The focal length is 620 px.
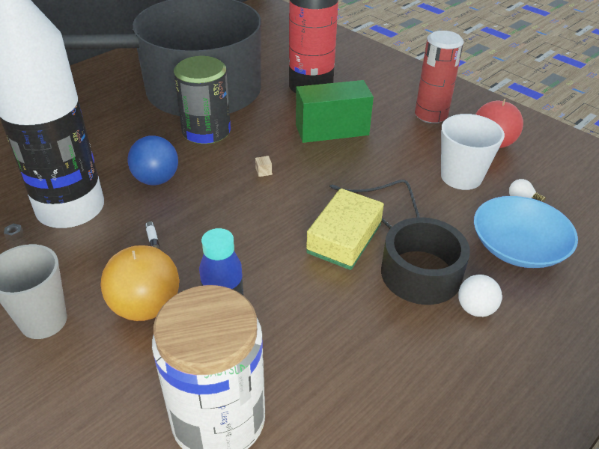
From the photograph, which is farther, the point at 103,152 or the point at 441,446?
the point at 103,152

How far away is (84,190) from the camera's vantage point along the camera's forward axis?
76.6 cm

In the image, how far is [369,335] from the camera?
2.185 ft

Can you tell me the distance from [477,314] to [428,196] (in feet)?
0.721

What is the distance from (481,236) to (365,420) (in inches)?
10.80

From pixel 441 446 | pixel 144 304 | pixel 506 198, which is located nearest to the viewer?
pixel 441 446

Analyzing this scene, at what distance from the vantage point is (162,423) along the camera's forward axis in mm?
585

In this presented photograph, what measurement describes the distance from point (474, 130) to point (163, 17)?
1.798 ft

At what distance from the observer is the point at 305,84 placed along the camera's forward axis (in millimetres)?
1014

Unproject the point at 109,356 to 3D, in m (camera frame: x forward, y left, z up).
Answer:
(0.640, 0.197, -0.137)

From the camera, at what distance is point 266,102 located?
1.011 m

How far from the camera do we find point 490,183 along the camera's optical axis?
86.4 cm

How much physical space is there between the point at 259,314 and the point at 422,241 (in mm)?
220

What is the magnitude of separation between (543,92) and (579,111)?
17.2 centimetres

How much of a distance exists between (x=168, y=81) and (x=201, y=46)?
18.9cm

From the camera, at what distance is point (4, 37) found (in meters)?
0.620

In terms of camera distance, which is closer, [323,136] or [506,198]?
[506,198]

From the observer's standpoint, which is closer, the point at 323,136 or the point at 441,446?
the point at 441,446

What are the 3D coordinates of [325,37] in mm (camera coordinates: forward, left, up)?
(962, -40, 292)

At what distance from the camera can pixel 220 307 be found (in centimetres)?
50.1

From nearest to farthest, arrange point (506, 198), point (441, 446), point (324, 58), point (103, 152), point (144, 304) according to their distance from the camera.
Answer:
point (441, 446) < point (144, 304) < point (506, 198) < point (103, 152) < point (324, 58)

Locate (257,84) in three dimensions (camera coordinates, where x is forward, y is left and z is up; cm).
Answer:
(101.0, 6.9, 22.9)

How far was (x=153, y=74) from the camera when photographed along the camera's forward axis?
0.946 m
